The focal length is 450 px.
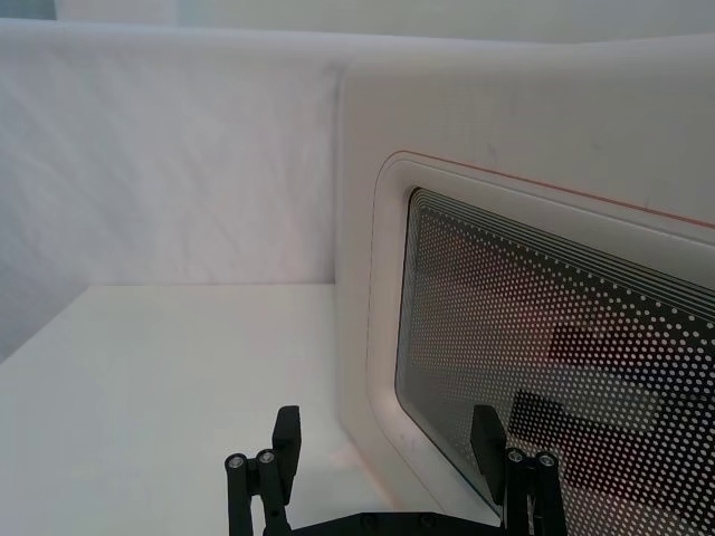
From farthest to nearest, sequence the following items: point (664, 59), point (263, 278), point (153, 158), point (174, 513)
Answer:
1. point (263, 278)
2. point (153, 158)
3. point (174, 513)
4. point (664, 59)

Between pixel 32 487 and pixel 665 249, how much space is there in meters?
0.377

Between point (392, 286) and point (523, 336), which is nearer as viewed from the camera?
point (523, 336)

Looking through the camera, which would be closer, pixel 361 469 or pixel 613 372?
pixel 613 372

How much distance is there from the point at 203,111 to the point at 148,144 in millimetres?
74

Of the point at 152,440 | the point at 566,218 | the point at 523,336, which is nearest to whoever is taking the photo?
the point at 566,218

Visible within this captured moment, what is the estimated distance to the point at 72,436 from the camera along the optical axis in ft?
1.087

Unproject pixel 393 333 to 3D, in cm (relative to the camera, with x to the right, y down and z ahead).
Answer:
(1.9, 3.8, 26.0)

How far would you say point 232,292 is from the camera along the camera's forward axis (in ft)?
1.794

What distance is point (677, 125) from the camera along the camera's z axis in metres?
0.105

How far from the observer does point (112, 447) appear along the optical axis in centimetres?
32.5

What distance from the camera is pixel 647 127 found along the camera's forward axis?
111mm

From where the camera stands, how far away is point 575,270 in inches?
5.67

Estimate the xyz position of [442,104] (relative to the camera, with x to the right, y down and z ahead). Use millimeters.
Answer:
(33, -66, 179)

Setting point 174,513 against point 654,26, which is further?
point 654,26

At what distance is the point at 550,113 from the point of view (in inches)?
5.34

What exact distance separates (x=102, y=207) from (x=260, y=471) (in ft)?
1.547

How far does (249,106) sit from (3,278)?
0.371 metres

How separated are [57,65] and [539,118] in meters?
0.504

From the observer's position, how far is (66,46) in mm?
441

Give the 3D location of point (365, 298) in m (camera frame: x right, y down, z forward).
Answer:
(0.003, 0.018, 0.266)

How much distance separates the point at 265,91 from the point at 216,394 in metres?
0.319

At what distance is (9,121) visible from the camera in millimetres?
464
